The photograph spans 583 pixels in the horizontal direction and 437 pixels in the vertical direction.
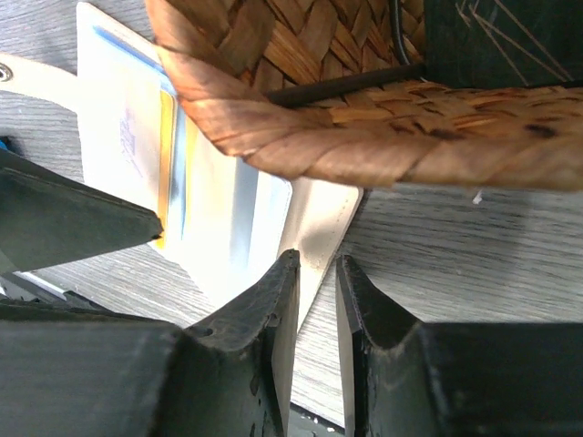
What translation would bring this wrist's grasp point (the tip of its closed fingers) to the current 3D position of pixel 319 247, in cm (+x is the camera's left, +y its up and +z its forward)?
(-0.1, 0.6, 0.1)

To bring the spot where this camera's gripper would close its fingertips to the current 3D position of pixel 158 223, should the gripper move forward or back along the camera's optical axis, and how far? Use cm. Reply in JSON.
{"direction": "forward", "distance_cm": 3.1}

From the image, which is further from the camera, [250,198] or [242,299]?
[250,198]

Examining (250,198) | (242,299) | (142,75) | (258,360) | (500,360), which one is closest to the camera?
(500,360)

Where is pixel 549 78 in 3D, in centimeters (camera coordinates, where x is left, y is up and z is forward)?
(-5.3, 2.9, 7.6)

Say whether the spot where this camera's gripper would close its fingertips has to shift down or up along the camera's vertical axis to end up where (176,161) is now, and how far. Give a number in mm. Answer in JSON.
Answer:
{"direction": "up", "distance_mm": 42}

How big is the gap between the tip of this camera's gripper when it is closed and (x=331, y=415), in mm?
93

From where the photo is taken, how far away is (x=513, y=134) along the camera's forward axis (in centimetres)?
3.4

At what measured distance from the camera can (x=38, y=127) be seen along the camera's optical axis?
26.5cm

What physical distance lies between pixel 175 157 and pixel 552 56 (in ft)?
0.48

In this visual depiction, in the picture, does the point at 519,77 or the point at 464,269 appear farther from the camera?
the point at 464,269

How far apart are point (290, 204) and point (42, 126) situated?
202 mm

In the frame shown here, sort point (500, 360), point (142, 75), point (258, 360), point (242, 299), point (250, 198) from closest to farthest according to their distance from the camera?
1. point (500, 360)
2. point (258, 360)
3. point (242, 299)
4. point (250, 198)
5. point (142, 75)

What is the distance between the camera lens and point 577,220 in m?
0.10

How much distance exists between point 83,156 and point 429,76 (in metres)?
0.20

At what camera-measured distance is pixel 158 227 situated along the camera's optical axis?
18.0 cm

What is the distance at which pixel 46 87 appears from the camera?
20.8 centimetres

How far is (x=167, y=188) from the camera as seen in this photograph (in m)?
0.19

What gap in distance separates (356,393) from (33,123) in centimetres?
27.7

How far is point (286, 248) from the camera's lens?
0.519ft

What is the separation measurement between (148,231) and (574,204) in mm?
160

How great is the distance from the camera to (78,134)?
23.8 cm

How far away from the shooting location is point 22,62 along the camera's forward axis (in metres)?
0.20

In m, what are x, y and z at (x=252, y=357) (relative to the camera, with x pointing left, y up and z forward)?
(0.006, -0.023, 0.065)

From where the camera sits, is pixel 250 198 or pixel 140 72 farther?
pixel 140 72

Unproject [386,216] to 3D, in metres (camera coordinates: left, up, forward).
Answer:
(-0.032, 0.001, 0.131)
